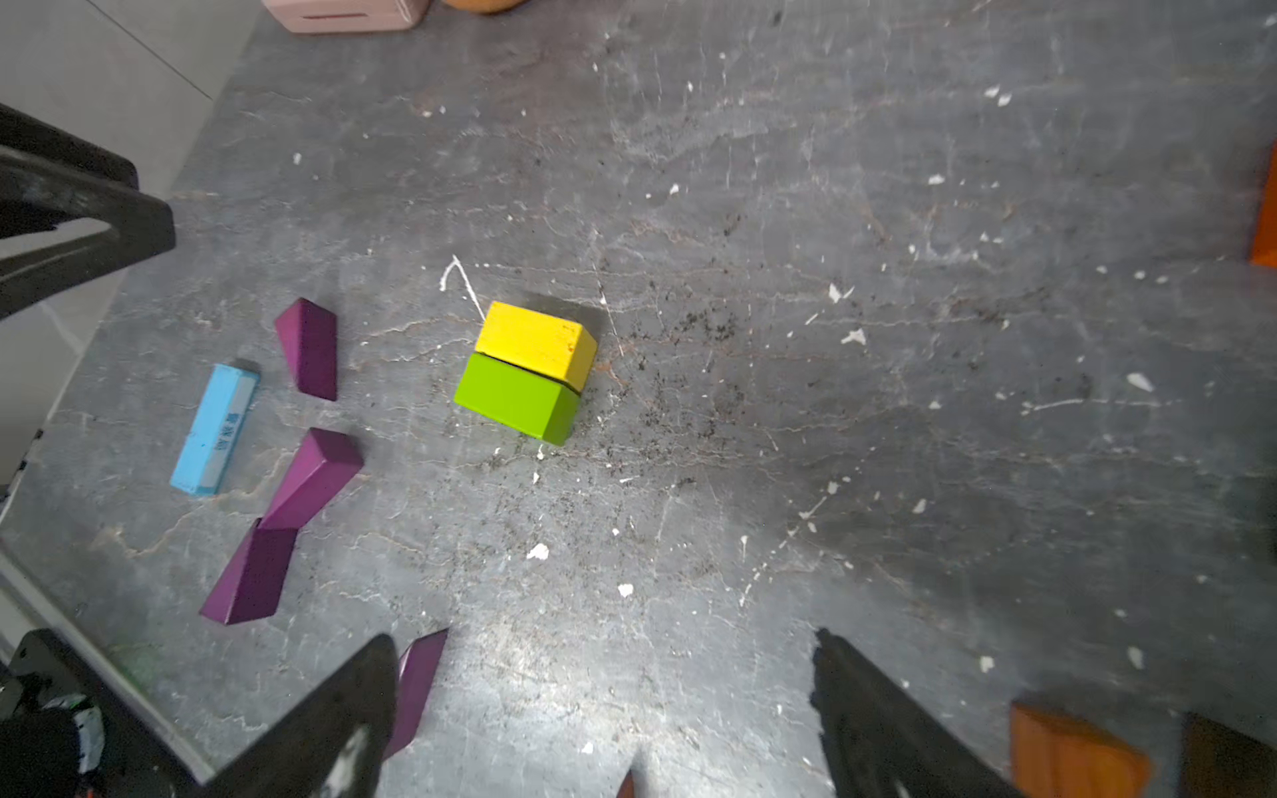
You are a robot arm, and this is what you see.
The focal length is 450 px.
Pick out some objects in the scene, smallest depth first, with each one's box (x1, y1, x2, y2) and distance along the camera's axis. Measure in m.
- orange wooden block: [1010, 704, 1152, 798]; 0.156 m
- green block: [454, 352, 579, 446]; 0.233 m
- yellow block: [476, 302, 597, 394]; 0.239 m
- purple triangular block: [261, 428, 363, 529]; 0.266 m
- purple triangular block: [200, 519, 297, 625]; 0.268 m
- purple triangular block: [275, 299, 337, 401]; 0.301 m
- light blue block: [170, 364, 259, 495]; 0.311 m

